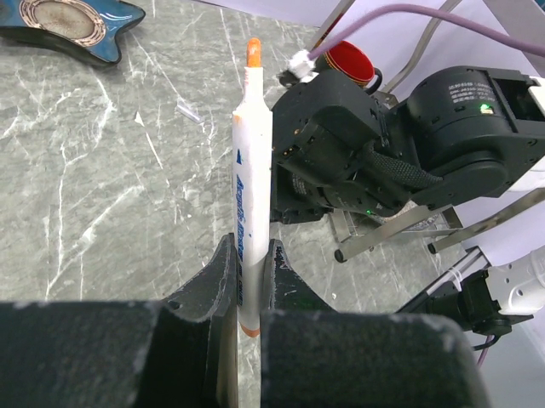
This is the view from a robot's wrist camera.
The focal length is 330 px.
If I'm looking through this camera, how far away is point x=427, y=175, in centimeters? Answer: 20.8 cm
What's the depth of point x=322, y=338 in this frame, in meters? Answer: 0.032 m
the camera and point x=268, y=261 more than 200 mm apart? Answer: no
